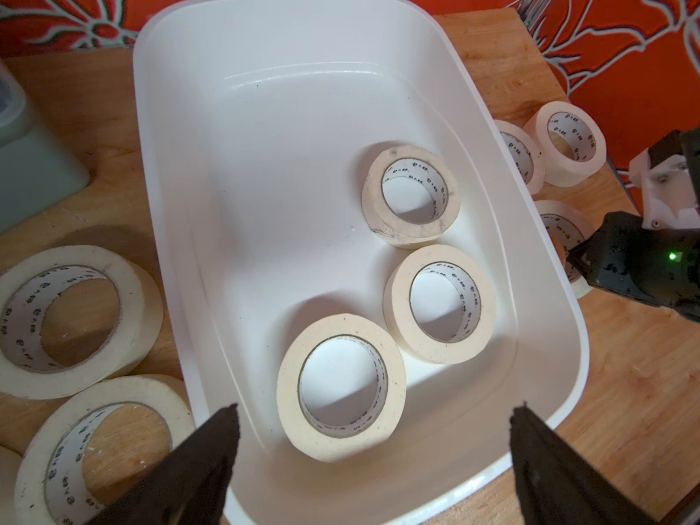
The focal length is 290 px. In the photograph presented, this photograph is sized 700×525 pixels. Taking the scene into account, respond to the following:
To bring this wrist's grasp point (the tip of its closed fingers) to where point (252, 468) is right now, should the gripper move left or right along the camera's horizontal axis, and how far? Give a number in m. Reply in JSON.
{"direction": "left", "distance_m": 0.079}

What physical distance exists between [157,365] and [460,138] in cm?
40.0

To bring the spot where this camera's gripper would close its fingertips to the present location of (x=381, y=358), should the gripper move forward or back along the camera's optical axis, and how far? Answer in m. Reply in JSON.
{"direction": "forward", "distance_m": 0.178}

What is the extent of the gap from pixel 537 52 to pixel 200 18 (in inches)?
21.04

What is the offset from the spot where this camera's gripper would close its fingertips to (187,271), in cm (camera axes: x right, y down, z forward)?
(-13.3, -4.2, 14.2)

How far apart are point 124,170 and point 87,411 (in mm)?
222

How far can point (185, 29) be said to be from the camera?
0.978 feet

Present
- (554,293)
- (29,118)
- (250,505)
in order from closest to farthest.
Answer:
(250,505), (29,118), (554,293)

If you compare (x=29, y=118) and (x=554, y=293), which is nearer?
(x=29, y=118)

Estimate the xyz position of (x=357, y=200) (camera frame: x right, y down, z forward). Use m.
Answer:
(0.010, -0.071, 0.358)

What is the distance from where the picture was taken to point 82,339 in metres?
0.284

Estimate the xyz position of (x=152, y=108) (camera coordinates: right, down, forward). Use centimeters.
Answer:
(-16.7, -12.3, 25.9)

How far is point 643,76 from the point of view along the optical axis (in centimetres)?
42.4

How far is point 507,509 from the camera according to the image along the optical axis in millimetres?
294

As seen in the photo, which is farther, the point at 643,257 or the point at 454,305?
the point at 454,305

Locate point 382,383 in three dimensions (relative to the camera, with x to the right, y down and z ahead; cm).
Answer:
(3.2, 10.7, 28.2)

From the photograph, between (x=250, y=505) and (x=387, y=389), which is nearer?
(x=250, y=505)

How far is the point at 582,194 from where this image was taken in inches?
16.44

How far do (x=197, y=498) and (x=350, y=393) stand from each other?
22.6cm

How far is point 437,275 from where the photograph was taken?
1.128 ft

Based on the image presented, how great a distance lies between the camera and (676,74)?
38.9 centimetres

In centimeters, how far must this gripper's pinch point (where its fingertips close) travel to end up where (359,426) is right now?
19.2

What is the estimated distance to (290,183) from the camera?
352mm

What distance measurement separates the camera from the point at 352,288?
0.329 metres

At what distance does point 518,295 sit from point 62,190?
1.555 feet

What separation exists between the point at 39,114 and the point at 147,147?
3.25 inches

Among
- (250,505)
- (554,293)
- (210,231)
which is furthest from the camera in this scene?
(210,231)
